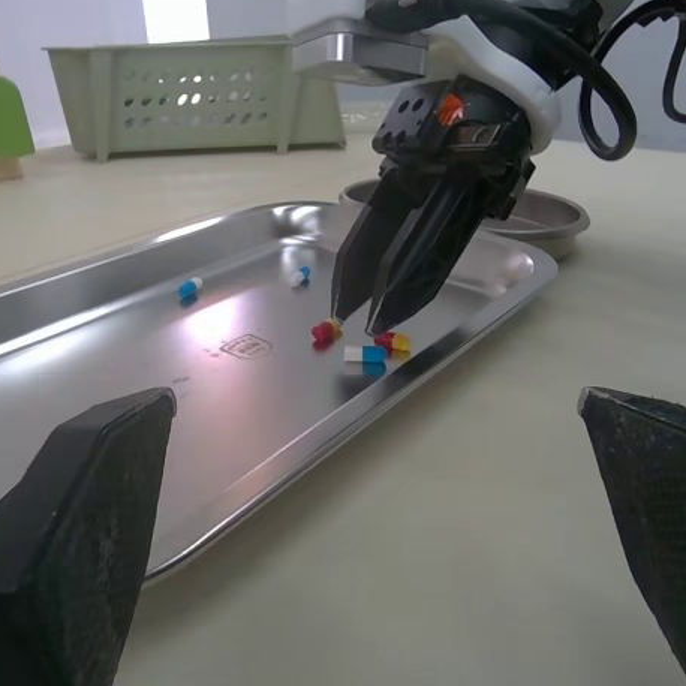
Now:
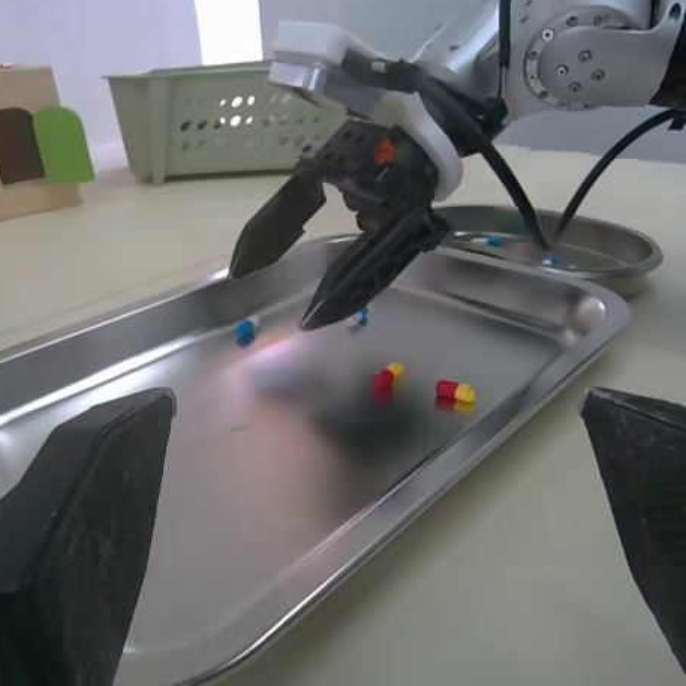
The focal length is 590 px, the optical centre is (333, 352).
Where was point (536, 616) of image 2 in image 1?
[459, 530]
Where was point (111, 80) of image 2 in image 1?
[51, 51]
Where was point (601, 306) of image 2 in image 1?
[529, 261]
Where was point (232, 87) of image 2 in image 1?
[178, 62]
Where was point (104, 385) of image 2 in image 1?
[42, 343]
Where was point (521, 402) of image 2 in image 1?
[450, 343]
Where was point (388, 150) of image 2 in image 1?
moved
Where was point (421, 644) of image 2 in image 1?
[350, 558]
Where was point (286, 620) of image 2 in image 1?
[217, 530]
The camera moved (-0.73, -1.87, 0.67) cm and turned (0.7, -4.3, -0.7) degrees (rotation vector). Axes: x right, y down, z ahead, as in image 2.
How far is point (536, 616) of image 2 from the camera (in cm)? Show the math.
In image 1: (459, 530)
Lens distortion: small
Corrected for the turn = (459, 530) rotated by (-0.7, 4.3, 0.7) degrees = (504, 543)
Disparity in y = 543 − 616 = -73 px
Pixels from centre = 543 − 352 = 191 px
Depth = (focal length × move down − pixels from centre × move ahead) / disparity = (590 × (-1.87) − 191 × 0.67) / (-73) = (-1103.3 − 127.97) / (-73) = -1231.27 / (-73) = 16.9 cm
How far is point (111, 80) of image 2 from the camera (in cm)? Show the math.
In image 1: (51, 51)
Lens distortion: too large to triangulate
Depth by eye ≈ 61.6 cm
